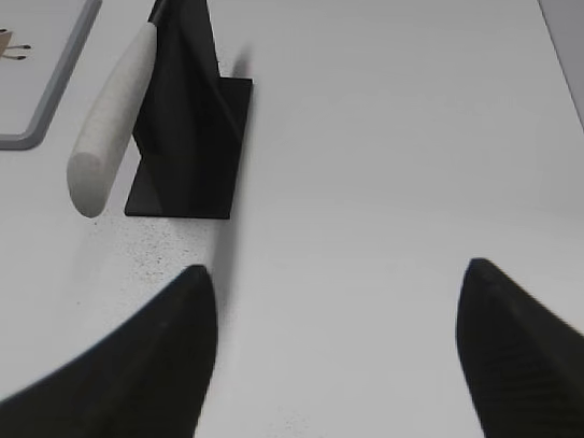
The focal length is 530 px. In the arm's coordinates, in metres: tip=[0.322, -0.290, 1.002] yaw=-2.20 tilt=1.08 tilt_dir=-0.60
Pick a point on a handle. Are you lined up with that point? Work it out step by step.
Handle: at (113, 119)
Spot straight below the gripper: below the picture
Gap right in the picture ≈ -0.113 m
Gap up in the picture ≈ 0.135 m
Picture right, in the arm's axes = (cos(yaw), sin(yaw)) = (cos(-2.20), sin(-2.20)) = (-0.589, -0.808)
Picture up, in the arm's axes = (-sin(yaw), cos(yaw)) = (0.808, -0.589)
Move = gap right · picture right + gap up · picture up = -0.113 · (-0.589, -0.808) + 0.135 · (0.808, -0.589) = (0.176, 0.012) m
Goal = tip + move = (0.322, -0.290) + (0.176, 0.012) = (0.498, -0.278) m
Length of the move = √(0.176² + 0.012²) = 0.176 m
Lined up (within 0.02 m)? 0.176 ≥ 0.02, so no
